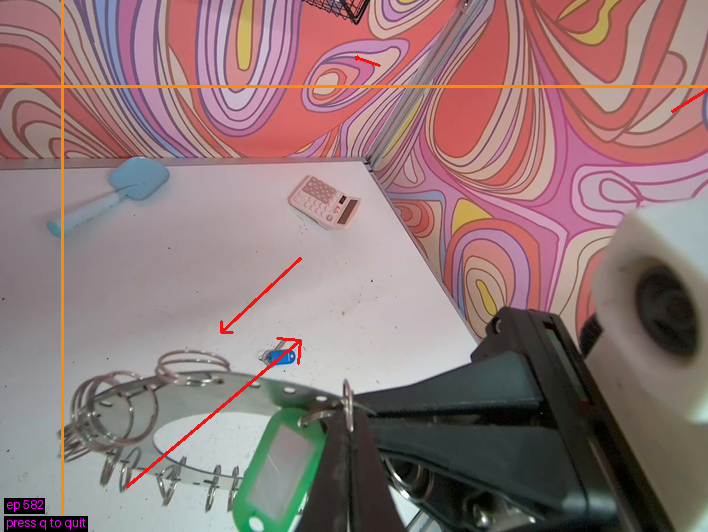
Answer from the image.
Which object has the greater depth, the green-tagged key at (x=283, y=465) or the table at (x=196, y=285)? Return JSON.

{"value": "table"}

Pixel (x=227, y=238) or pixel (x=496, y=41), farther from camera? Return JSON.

{"value": "pixel (x=496, y=41)"}

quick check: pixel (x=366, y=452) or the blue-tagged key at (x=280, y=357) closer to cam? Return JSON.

{"value": "pixel (x=366, y=452)"}

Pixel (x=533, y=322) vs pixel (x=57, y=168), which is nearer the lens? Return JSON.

{"value": "pixel (x=533, y=322)"}

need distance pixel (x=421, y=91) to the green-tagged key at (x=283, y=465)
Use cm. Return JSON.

{"value_cm": 87.2}

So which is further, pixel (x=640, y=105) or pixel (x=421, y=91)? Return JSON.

{"value": "pixel (x=421, y=91)"}

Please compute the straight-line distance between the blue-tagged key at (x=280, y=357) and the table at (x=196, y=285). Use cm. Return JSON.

{"value_cm": 17.7}

